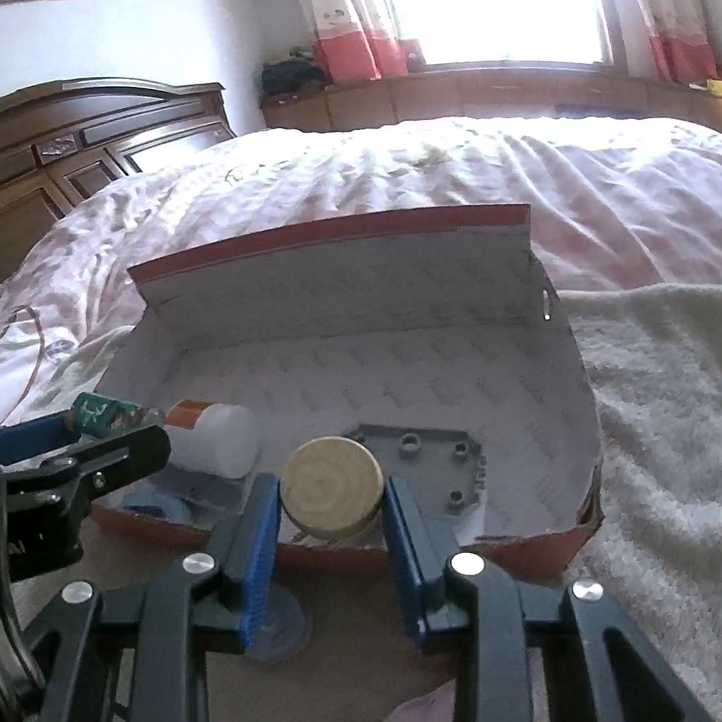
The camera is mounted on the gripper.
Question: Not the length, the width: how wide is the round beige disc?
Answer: 3.2cm

